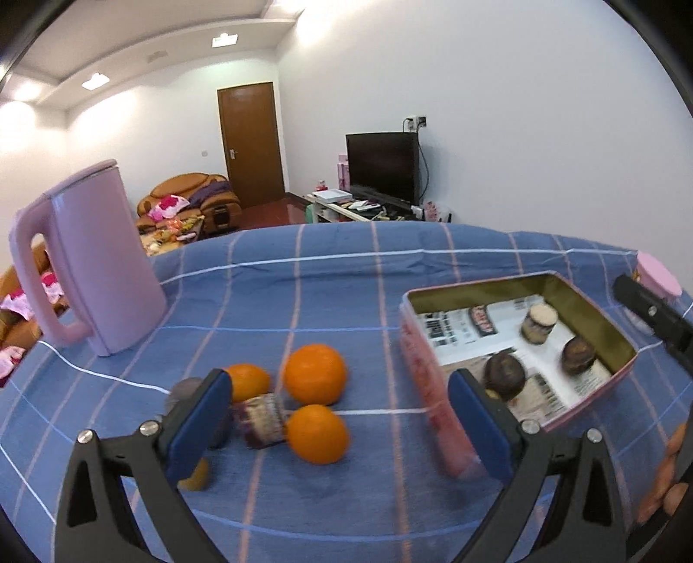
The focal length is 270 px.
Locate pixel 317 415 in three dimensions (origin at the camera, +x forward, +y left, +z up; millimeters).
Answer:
(144, 12, -70)

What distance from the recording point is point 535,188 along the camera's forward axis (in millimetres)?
869

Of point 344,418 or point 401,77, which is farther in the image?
point 401,77

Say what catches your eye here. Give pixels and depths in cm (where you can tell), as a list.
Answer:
- small patterned jar (262, 420): 14.5 cm
- tall pink kettle (91, 259)
- pink tin (422, 389): 18.1 cm

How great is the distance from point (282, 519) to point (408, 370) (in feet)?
0.49

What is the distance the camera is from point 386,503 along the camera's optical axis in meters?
0.12

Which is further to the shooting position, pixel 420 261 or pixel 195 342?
pixel 420 261

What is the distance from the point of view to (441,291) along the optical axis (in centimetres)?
22.6

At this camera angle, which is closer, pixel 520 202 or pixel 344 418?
pixel 344 418

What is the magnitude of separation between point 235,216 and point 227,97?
2.14 metres

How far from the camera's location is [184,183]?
9.825ft

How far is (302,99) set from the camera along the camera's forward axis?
2.66m

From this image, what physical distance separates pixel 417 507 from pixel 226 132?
14.671 feet

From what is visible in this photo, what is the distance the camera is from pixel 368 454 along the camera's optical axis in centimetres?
14.9

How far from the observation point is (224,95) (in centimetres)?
290.9

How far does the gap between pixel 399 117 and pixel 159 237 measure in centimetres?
190.7

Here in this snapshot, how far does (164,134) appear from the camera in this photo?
275.7 cm

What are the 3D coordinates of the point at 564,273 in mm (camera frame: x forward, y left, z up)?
(258, -301, 31)
